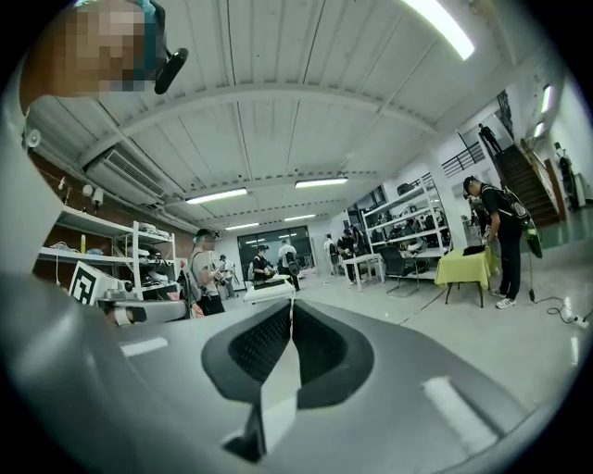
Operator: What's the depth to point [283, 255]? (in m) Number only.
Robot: 4.04
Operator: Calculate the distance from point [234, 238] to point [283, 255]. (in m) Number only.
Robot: 2.26
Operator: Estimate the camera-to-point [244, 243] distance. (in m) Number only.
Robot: 5.05
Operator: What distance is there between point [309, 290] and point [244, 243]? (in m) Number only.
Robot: 2.85
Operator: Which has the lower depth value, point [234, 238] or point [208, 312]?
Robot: point [208, 312]
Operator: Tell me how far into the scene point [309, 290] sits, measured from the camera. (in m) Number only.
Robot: 4.22
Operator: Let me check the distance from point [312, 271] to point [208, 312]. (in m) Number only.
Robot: 4.47
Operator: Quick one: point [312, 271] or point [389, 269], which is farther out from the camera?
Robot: point [312, 271]
